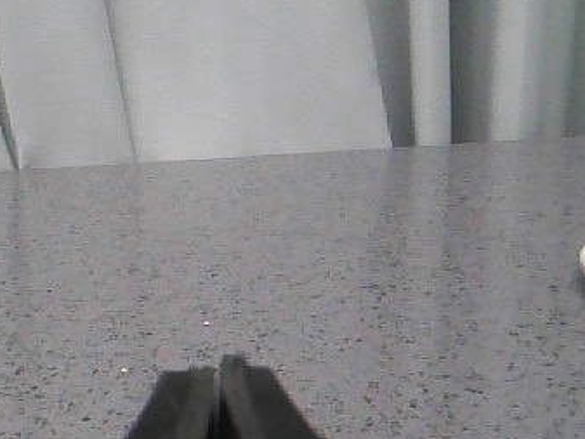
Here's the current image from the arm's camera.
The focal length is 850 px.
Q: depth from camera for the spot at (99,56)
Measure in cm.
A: The depth is 58.9 centimeters.
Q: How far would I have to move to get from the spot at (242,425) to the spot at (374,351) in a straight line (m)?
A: About 0.245 meters, straight-line.
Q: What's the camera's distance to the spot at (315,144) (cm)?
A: Somewhere near 62.8 centimeters.
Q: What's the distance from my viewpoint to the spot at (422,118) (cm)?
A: Roughly 63.5 centimeters.
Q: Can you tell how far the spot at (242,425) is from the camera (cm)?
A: Depth: 10.0 centimeters.
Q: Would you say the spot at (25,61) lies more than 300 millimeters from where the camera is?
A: yes
